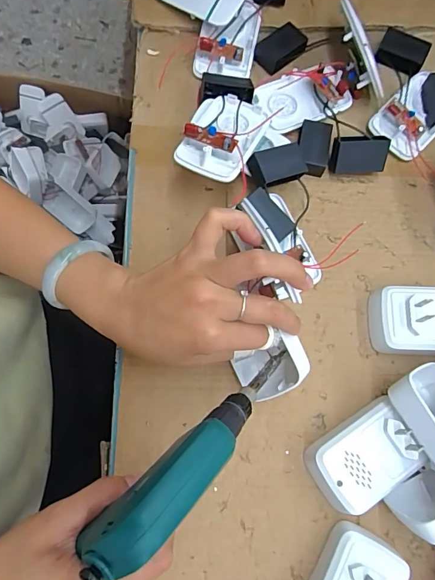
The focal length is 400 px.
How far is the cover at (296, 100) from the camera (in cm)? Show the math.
Opposite edges: (253, 104), (342, 69)
True size ≈ 9.3 cm
Size in pixels = √((342 − 253)² + (104 − 69)²) = 96 px
Distance from the camera = focal length × true size ÷ size in pixels = 400 × 9.3 ÷ 96 = 38.8 cm
